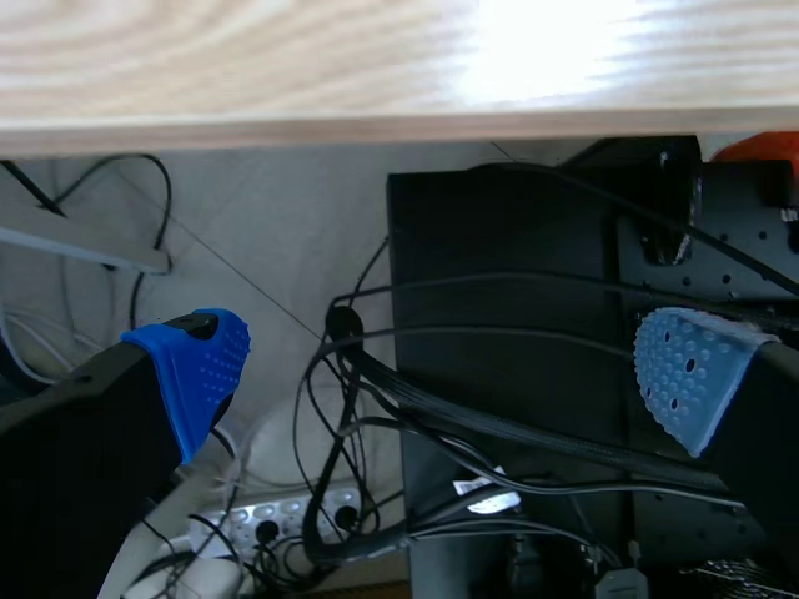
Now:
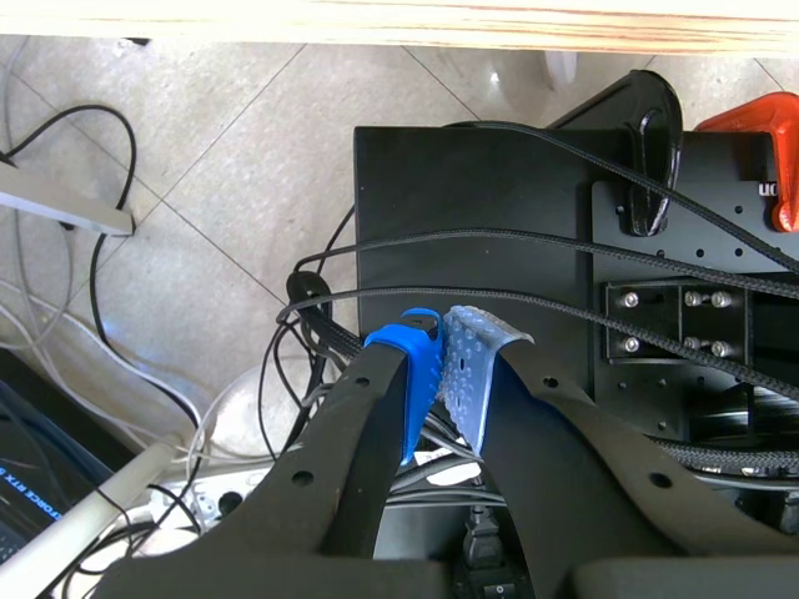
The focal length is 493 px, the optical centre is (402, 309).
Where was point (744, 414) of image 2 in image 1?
hidden
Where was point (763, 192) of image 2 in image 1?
[786, 218]
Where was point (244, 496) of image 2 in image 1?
[280, 524]
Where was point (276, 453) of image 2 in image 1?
[311, 481]
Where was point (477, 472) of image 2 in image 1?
[516, 501]
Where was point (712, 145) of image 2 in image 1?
[731, 173]
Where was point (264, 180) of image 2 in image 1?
[292, 215]
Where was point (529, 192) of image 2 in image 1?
[556, 228]
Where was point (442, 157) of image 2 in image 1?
[471, 199]
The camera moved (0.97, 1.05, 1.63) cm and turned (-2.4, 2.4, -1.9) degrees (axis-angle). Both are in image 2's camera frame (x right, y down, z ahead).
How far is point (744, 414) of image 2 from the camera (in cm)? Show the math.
Same point in image 1: hidden, so can't triangulate
Depth by eye ≈ 31.6 cm
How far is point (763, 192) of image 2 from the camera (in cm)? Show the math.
Same point in image 1: (786, 218)
Lens distortion: small
Corrected for the turn = (786, 218) rotated by (2.4, -2.4, 1.9) degrees = (760, 212)
Parallax in y = 212 - 192 = 20 px
Pixels from centre = 212 - 309 = -97 px
Depth = (focal length * move down - pixels from centre * move ahead) / parallax = (493 * 1.05 - (-97) * 1.63) / 20 = (517.65 - (-158.11)) / 20 = 675.76 / 20 = 33.8 cm
